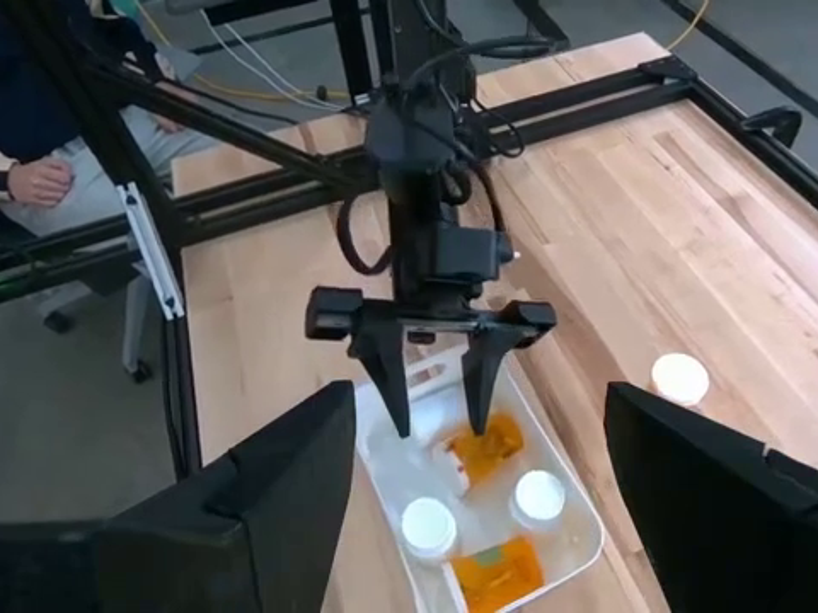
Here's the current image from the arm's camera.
tool-frame move to the bottle at column 428, row 521:
left 16 mm / down 230 mm / forward 224 mm
